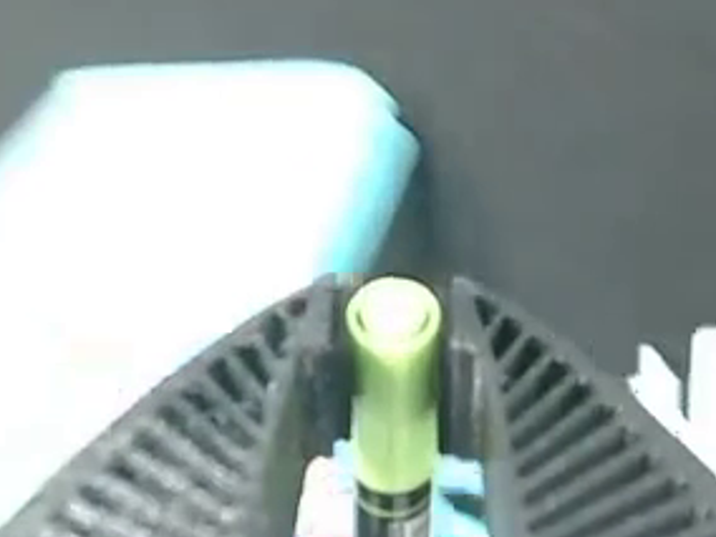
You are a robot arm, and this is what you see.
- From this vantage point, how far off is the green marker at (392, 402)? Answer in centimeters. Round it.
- About 13 centimeters.
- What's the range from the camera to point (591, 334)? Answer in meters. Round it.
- About 0.35 meters.
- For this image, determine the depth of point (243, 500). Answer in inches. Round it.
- About 4 inches.
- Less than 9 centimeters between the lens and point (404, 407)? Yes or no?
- No.
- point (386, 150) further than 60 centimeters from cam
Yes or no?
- No.
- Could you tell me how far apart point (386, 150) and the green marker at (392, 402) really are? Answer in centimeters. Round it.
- About 27 centimeters.
